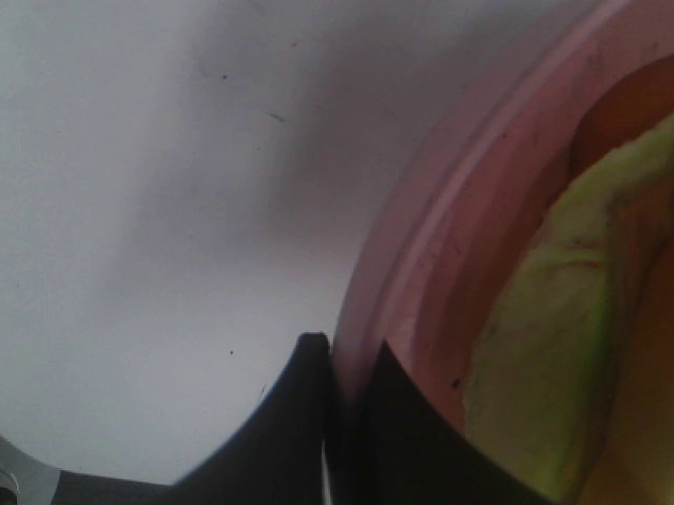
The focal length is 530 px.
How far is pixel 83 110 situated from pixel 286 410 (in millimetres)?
134

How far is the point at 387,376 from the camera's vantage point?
9.6 centimetres

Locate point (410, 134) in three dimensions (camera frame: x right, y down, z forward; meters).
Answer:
(0.029, -0.047, 0.210)

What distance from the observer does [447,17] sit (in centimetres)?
19.7

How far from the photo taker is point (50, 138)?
0.172 m

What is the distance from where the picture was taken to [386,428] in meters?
0.080

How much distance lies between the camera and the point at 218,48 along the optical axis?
0.177 metres

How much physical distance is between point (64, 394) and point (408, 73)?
0.587ft

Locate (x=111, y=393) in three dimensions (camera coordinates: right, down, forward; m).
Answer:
(-0.088, 0.055, 0.212)

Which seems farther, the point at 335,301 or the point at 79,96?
the point at 335,301

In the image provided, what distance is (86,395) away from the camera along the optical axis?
0.685ft

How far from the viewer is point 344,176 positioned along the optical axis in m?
0.208

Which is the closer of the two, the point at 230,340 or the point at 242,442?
the point at 242,442

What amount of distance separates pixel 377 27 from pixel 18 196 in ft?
0.446

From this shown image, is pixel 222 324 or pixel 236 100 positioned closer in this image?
pixel 236 100

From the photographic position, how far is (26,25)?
0.159 m

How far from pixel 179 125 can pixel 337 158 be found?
0.193 ft
